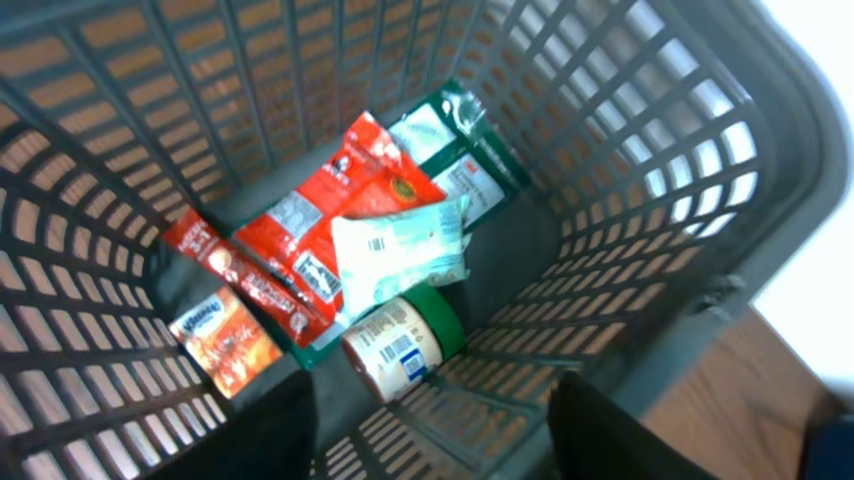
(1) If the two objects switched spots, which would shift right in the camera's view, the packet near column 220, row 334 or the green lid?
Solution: the packet
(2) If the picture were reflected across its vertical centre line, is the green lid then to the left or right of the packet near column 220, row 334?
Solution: left
